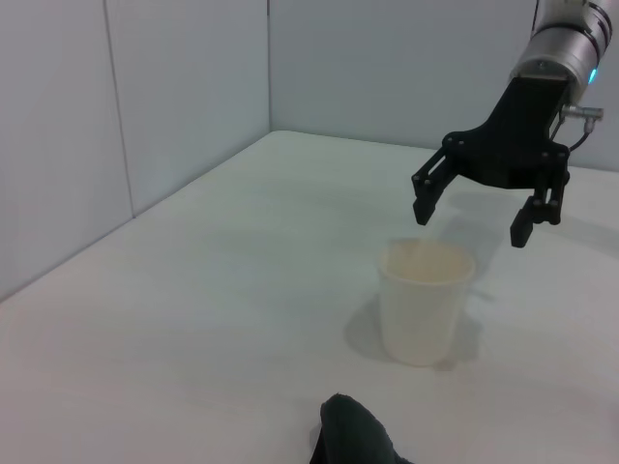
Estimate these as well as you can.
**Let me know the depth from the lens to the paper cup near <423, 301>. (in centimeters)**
42.4 centimeters

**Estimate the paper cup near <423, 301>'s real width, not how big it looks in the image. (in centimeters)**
6.4 centimeters

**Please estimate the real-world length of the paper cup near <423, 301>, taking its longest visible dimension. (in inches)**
3.9 inches

